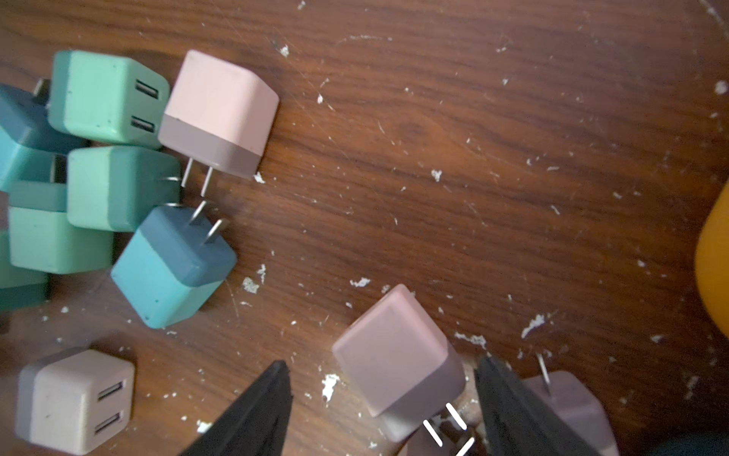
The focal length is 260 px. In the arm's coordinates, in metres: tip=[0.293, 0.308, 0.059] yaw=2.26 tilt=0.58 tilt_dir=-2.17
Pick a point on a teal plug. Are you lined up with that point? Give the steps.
Teal plug: at (110, 95)
Going straight down, the gripper lands at: (383, 360)
Offset right in the image ~ -0.152 m
Offset up in the image ~ 0.122 m
Image right, in the arm's axes = (cos(yaw), sin(yaw)) = (cos(2.26), sin(2.26)) = (-0.636, 0.772)
Image up, in the arm's axes = (-sin(yaw), cos(yaw)) = (-0.772, -0.636)
Move = offset right * image right + offset up * image up = -0.152 * (-0.636, 0.772) + 0.122 * (-0.772, -0.636) = (0.002, -0.195) m
Target = tip + move = (0.293, 0.308) + (0.002, -0.195) = (0.295, 0.113) m
Distance to move = sqrt(0.002**2 + (-0.195)**2) = 0.195 m
Lined up (within 0.02 m)? 0.195 >= 0.02, so no
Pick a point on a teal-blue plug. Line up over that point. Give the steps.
Teal-blue plug: at (175, 262)
Going straight down, the gripper lands at: (383, 360)
Offset right in the image ~ -0.107 m
Offset up in the image ~ 0.037 m
Image right, in the arm's axes = (cos(yaw), sin(yaw)) = (cos(2.26), sin(2.26)) = (-0.636, 0.772)
Image up, in the arm's axes = (-sin(yaw), cos(yaw)) = (-0.772, -0.636)
Move = offset right * image right + offset up * image up = -0.107 * (-0.636, 0.772) + 0.037 * (-0.772, -0.636) = (0.039, -0.106) m
Target = tip + move = (0.293, 0.308) + (0.039, -0.106) = (0.332, 0.202) m
Distance to move = sqrt(0.039**2 + (-0.106)**2) = 0.113 m
Lined up before the move (within 0.02 m)? 0.113 >= 0.02, so no
